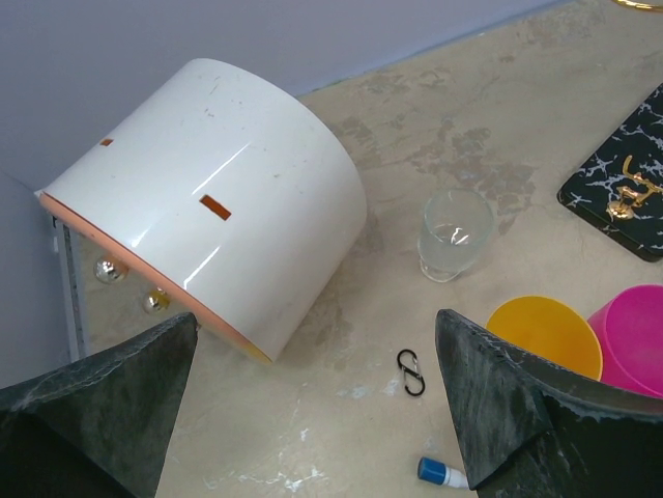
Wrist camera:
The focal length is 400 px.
(1) From the camera's point of view, which way should the gripper move to reach the black carabiner, right or left?
Options: left | right
Solution: right
(2) Which of the black carabiner or the white cylinder seen at (222, 191) could the wrist camera touch with a shorter straight move?
Options: the white cylinder | the black carabiner
Solution: the white cylinder
(3) A box must be placed so both the black carabiner and the white cylinder seen at (222, 191) are to its right in the image. Which one should it sit just beside, the white cylinder seen at (222, 191) or the black carabiner?
Options: the black carabiner | the white cylinder
Solution: the white cylinder
(4) On which side of the white cylinder seen at (222, 191), left or right as the camera sees it, should a brace go so it doesn't tip when the gripper pulls it sideways?
Options: left | right
Solution: right
(5) Advising a photographer using on-camera flash on two matching objects: which risks being overexposed, the white cylinder seen at (222, 191) or the black carabiner?
Options: the white cylinder | the black carabiner
Solution: the white cylinder
